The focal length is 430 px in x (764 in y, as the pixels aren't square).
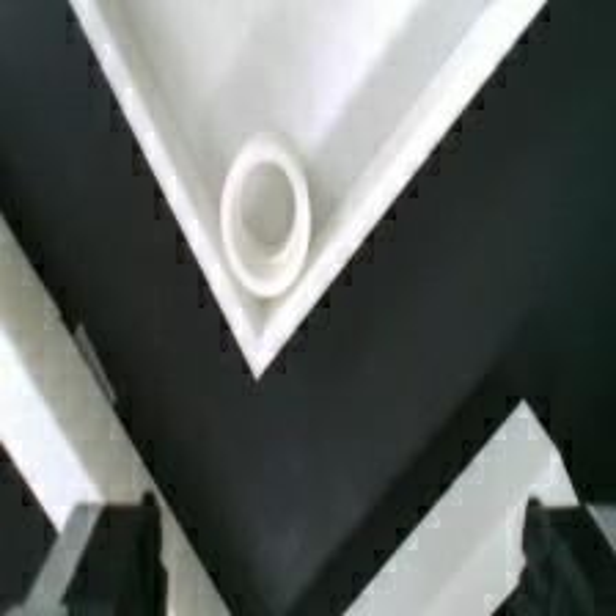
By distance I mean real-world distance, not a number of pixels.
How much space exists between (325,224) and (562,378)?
4.73 inches

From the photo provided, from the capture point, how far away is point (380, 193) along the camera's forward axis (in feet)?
0.533

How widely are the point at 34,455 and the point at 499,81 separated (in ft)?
0.681

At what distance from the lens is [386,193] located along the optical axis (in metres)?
0.162

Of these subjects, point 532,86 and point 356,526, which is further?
point 356,526

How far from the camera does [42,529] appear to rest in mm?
209

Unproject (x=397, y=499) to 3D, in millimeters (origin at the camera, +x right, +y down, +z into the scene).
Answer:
(42, 54, 213)

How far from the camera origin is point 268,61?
0.176m

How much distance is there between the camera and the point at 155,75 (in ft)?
0.576

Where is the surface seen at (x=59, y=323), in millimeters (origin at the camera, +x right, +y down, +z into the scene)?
(-108, 5, 187)

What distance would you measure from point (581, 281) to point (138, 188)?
19.7 centimetres

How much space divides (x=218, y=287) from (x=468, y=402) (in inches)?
4.75

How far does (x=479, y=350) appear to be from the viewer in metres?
0.202

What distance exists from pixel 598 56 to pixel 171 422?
0.678 ft

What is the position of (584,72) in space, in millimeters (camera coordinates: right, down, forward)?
(115, -55, 184)

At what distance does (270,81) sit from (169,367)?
0.085m

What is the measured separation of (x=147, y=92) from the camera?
0.526 ft

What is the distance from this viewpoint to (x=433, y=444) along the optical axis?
0.684 feet

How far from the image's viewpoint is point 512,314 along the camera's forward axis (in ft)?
0.654

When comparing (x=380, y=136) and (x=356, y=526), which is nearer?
(x=380, y=136)

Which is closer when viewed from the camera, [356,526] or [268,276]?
[268,276]
